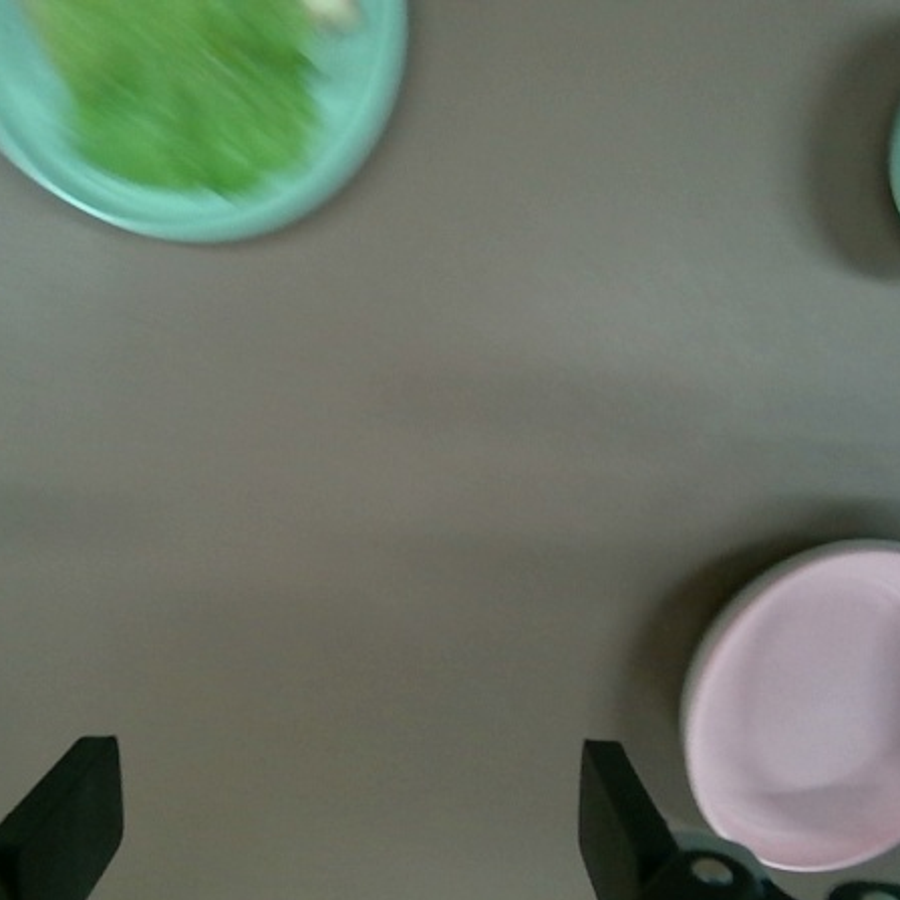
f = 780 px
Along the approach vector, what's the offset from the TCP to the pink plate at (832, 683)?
28.2 cm

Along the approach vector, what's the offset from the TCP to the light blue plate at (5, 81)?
19.9 cm

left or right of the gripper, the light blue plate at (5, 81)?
Left

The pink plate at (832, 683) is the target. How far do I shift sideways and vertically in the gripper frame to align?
26.2 cm to the right; 7.4 cm down

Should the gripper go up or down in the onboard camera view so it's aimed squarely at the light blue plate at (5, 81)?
Up

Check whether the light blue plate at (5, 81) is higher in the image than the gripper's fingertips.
Yes

